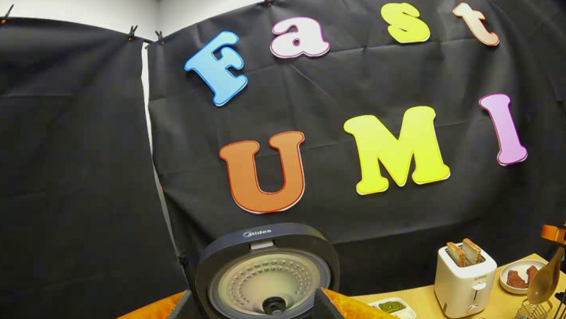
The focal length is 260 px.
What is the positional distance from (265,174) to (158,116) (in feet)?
1.825

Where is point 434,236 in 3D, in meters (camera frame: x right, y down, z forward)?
(0.505, 0.267, 0.690)

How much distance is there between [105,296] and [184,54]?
45.44 inches

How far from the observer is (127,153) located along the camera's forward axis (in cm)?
84.2

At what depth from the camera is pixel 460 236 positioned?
676 mm

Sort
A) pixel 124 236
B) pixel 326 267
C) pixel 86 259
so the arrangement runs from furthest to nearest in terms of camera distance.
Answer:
1. pixel 124 236
2. pixel 86 259
3. pixel 326 267

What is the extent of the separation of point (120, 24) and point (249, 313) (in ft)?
5.922

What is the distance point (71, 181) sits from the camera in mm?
614

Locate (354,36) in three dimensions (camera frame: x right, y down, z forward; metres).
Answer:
(0.287, -0.545, 0.860)

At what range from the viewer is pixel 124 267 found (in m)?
0.692

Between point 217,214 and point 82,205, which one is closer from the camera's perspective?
point 82,205

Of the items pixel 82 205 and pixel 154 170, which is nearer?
pixel 82 205

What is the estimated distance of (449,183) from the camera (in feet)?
2.352

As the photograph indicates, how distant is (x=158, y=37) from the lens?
104.6cm

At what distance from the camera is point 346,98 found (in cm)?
84.5

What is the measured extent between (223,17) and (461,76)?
3.383 feet

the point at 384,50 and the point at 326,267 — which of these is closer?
the point at 326,267

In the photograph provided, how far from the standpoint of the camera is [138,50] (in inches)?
38.31

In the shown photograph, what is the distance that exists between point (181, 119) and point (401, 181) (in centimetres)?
86.3

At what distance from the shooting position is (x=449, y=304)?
37.3cm

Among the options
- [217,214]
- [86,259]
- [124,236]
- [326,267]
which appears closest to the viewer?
[326,267]

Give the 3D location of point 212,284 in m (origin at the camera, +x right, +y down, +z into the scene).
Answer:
(-0.098, 0.199, 0.307)

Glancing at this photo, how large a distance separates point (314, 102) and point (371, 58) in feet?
0.976
